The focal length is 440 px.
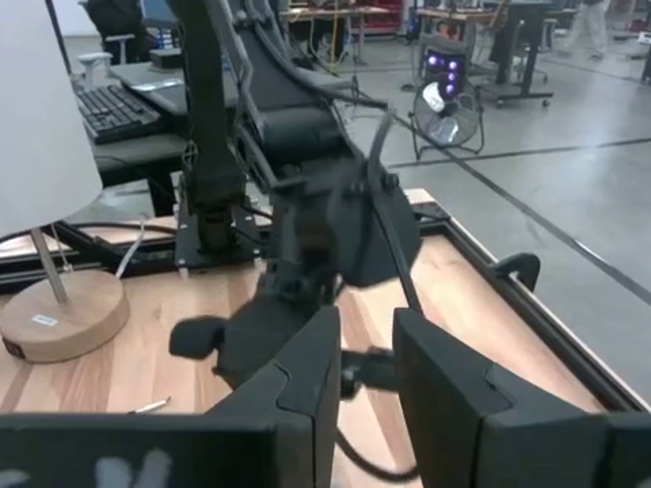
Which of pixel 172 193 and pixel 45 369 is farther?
pixel 172 193

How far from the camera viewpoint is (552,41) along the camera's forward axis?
16.821ft

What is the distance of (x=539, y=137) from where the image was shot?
369.4 centimetres

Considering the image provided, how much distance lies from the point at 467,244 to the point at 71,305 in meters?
0.55

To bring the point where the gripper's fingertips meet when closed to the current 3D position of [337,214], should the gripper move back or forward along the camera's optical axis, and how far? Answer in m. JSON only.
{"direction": "forward", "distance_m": 0.152}

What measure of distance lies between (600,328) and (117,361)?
1.87m

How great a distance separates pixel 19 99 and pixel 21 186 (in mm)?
75

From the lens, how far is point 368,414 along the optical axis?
43.5 centimetres

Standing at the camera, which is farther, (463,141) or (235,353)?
(463,141)

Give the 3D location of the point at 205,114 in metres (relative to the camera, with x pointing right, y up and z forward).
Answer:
(-0.143, 0.154, 0.525)

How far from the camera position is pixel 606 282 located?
203.2cm

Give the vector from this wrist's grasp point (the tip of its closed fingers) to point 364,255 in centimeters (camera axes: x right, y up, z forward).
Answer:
(1.3, 1.2, 15.3)

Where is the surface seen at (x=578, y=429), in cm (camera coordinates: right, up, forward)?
(2.3, -1.7, 4.0)

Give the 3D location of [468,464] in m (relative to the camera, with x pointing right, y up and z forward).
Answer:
(0.021, -0.032, 0.063)

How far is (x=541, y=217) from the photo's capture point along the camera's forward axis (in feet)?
8.39

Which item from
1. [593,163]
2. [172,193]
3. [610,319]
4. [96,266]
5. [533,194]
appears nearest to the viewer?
[96,266]

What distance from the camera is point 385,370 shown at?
30.1 cm

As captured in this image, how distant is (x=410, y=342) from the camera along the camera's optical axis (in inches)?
3.46

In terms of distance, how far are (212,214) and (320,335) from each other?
22.32 inches

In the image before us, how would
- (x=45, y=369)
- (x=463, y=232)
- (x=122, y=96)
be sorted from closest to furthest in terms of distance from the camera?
(x=45, y=369) < (x=463, y=232) < (x=122, y=96)

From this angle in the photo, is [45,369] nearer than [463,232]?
Yes

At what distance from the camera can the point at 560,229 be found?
2.44 m

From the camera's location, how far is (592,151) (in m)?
3.45

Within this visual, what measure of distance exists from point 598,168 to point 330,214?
11.552 ft

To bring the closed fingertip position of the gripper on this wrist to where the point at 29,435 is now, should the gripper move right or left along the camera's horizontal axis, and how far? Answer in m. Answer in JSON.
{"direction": "left", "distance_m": 0.035}

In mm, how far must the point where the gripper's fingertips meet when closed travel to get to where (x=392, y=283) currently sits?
516

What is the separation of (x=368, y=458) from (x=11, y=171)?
0.41m
